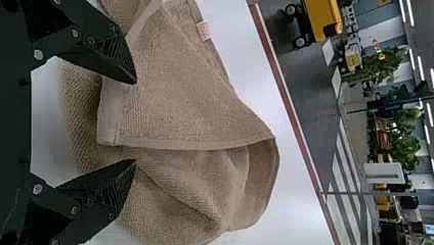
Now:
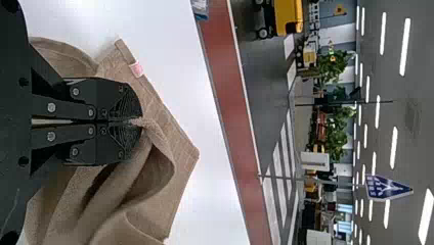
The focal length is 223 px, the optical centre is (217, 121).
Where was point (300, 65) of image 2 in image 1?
[344, 71]
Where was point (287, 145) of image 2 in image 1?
[346, 157]
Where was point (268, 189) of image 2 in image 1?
[334, 208]
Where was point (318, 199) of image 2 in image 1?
[398, 219]
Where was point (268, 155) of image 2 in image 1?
[327, 170]
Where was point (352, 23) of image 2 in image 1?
[397, 17]
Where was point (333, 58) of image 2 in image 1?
[382, 56]
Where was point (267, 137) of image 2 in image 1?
[322, 149]
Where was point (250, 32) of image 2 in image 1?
[286, 43]
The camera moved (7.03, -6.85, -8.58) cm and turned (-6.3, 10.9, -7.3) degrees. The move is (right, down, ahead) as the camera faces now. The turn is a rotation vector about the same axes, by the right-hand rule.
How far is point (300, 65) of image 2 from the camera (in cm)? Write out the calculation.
Same point in image 1: (344, 71)
Lens distortion: small
Corrected for the turn = (344, 71) rotated by (6.3, -10.9, 7.3) degrees = (302, 63)
Disparity in x = 302 - 300 = 2 px, too small to triangulate
Estimated depth: about 863.4 cm
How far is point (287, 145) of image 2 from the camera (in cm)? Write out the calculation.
Same point in image 1: (346, 157)
Lens distortion: small
Corrected for the turn = (346, 157) rotated by (6.3, -10.9, 7.3) degrees = (290, 142)
Disparity in x = 290 - 287 = 3 px, too small to triangulate
Estimated depth: about 619.6 cm
